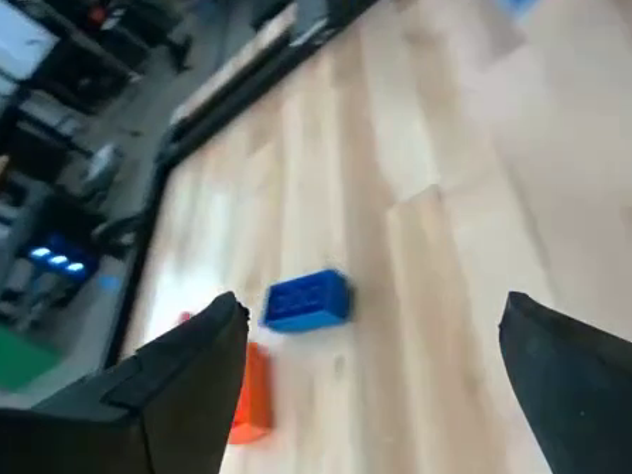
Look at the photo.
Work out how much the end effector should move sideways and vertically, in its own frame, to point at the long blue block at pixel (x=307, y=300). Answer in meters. 0.026 to the left / 0.091 down
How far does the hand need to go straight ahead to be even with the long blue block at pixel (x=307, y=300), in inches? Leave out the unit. 7.3
